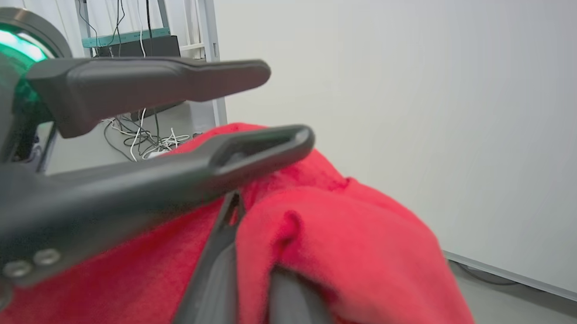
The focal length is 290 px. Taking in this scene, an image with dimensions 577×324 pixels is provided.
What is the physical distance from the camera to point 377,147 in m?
0.65

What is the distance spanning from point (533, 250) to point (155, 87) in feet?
2.42

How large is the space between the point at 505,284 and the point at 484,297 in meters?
0.07

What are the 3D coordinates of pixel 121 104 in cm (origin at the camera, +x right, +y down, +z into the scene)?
(-5.5, -1.9, 8.9)

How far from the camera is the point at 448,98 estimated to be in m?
0.55

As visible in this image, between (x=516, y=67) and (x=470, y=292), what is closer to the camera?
(x=516, y=67)

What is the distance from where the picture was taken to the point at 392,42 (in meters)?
0.55

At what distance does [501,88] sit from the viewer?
1.643ft

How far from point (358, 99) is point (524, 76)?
0.27 metres

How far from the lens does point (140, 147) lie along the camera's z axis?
1370 mm

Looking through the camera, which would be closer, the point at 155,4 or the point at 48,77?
the point at 48,77

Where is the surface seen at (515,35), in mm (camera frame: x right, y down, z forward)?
(343, -192, 465)

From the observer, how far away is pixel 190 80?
0.10m

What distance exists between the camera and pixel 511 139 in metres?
0.52

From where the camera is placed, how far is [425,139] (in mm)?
595

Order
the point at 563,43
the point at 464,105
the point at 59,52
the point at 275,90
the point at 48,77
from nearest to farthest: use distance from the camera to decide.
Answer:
the point at 48,77 < the point at 59,52 < the point at 563,43 < the point at 464,105 < the point at 275,90

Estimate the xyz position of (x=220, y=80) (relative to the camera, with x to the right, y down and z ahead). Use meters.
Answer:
(-0.025, -0.030, 0.103)

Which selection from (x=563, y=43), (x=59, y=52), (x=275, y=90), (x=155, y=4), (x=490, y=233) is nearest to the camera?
(x=59, y=52)

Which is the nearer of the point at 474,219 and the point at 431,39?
the point at 431,39

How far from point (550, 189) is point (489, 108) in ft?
0.58

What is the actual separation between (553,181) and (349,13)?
46.3cm

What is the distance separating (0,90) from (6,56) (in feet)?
0.07

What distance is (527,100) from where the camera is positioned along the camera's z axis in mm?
491
